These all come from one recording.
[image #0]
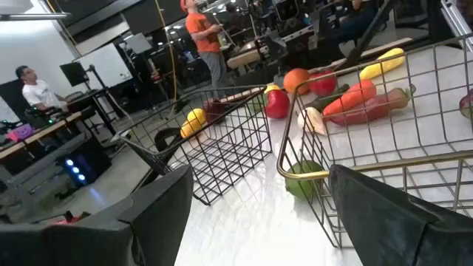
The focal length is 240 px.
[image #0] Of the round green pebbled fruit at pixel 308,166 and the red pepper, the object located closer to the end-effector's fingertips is the round green pebbled fruit.
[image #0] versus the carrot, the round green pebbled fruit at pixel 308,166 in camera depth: closer
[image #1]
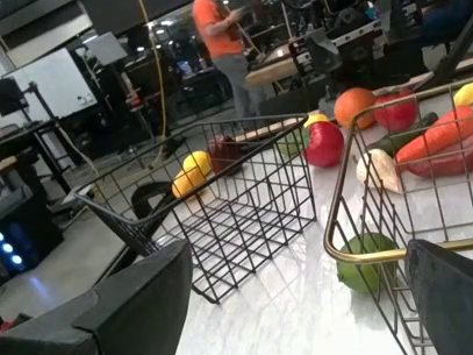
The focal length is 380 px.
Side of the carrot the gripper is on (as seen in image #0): left
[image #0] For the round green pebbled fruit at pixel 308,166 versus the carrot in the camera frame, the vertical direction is down.
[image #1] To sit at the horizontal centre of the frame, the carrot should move left.
